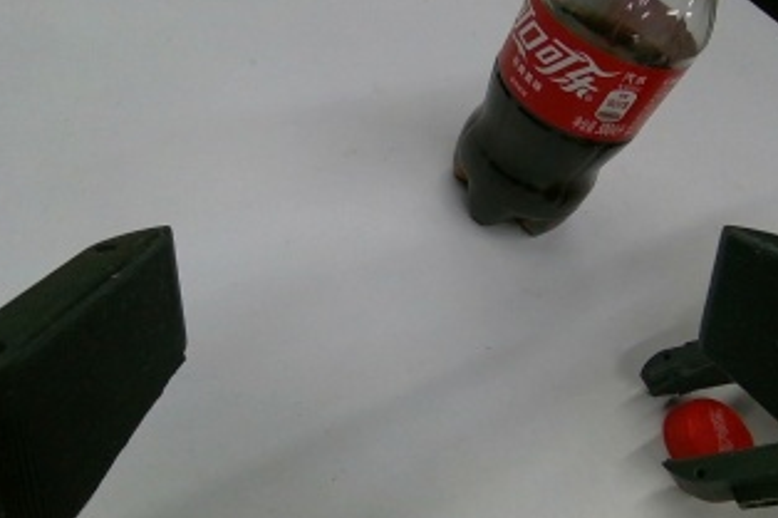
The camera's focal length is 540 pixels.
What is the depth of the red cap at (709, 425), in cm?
19.1
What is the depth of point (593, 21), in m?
0.17
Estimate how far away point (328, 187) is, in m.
0.23
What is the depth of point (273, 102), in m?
0.26
